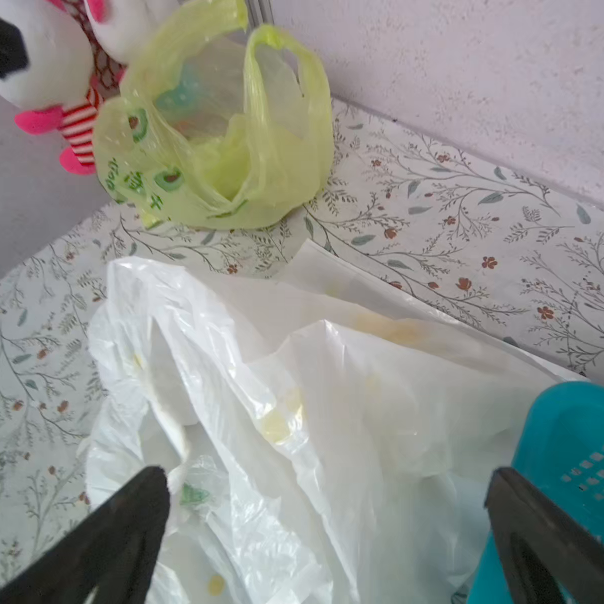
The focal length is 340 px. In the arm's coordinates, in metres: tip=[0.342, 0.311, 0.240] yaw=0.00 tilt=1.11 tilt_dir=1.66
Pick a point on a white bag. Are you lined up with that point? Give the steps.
White bag: pixel (314, 514)
Where the gripper would land, going straight down: (375, 540)
Gap right in the image ≈ -0.025 m
Gap up in the image ≈ 0.005 m
Image right, in the arm's axes = (cos(yaw), sin(yaw)) = (cos(0.00), sin(0.00)) = (1.000, 0.000)
Image up, in the arm's axes = (-sin(yaw), cos(yaw)) = (0.000, 1.000)
Move = gap right × image right + gap up × image up = -0.025 × (1.000, 0.000) + 0.005 × (0.000, 1.000) = (-0.025, 0.005) m
New position = tip + move = (0.342, 0.311) + (-0.025, 0.005) = (0.317, 0.316) m
Distance to move = √((-0.025)² + 0.005²) = 0.025 m
Lined up (within 0.02 m)? 0.025 ≥ 0.02, so no
